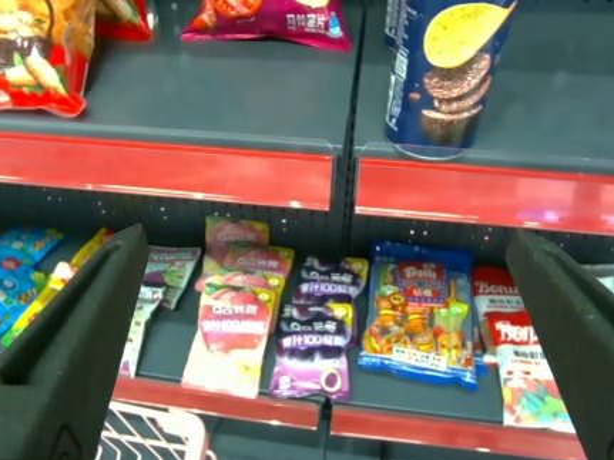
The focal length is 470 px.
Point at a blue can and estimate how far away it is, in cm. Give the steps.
Pixel: (453, 30)
Edges: (393, 70), (492, 82)
Apparent span = √((492 − 393)² + (82 − 70)²) = 100 px
Physical span ≈ 6.2 cm
Depth = focal length × physical span / apparent span = 470 × 6.2 / 100 = 29.1 cm
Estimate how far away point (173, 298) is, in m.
0.73
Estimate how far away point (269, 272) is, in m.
0.73
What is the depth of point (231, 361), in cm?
66.2
